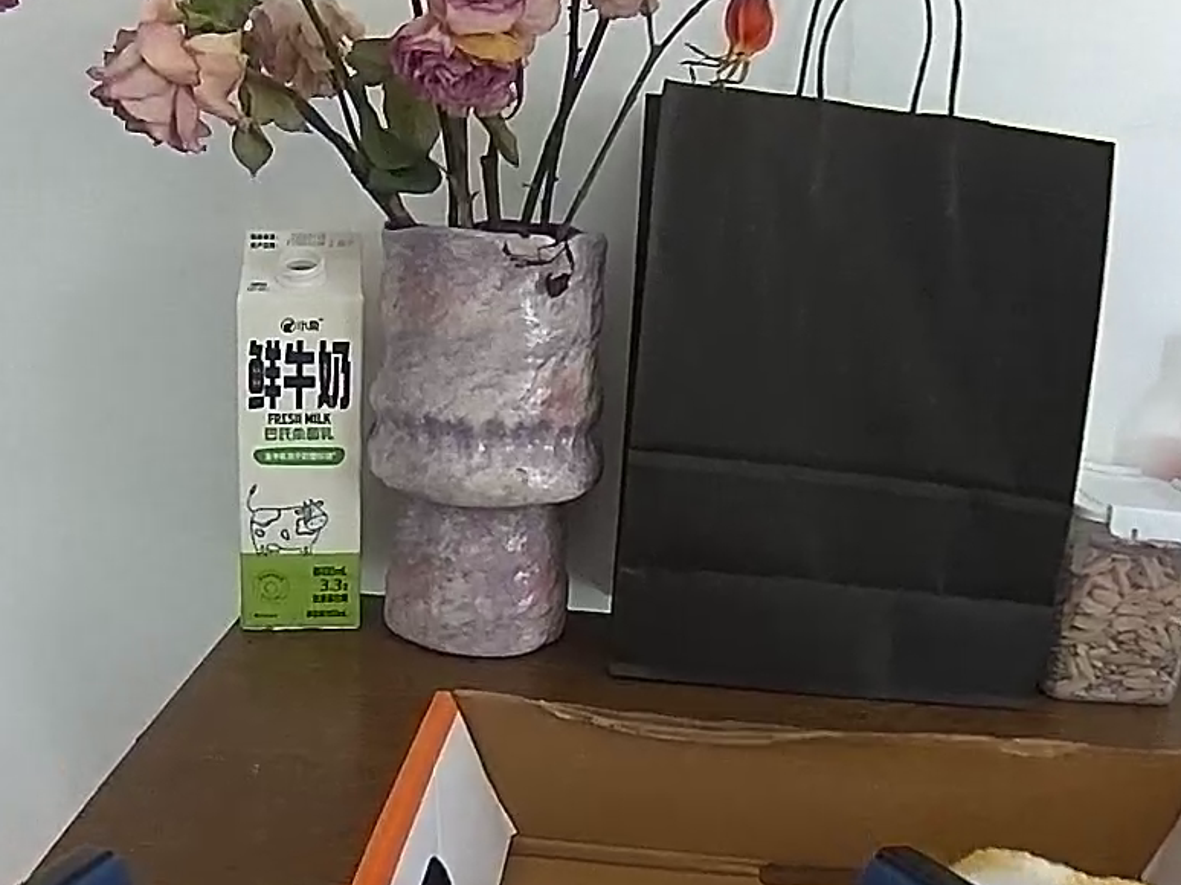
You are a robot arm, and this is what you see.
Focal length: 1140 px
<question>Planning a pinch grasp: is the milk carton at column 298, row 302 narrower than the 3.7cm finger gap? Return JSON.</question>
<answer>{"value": false}</answer>
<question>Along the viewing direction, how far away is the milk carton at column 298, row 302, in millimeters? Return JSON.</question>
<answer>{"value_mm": 619}</answer>
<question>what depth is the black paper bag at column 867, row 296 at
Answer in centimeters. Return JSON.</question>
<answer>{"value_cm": 57.2}</answer>
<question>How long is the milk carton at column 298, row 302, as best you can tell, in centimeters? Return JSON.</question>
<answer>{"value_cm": 23.3}</answer>
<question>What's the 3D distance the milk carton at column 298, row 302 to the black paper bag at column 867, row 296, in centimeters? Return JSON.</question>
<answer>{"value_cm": 31.1}</answer>
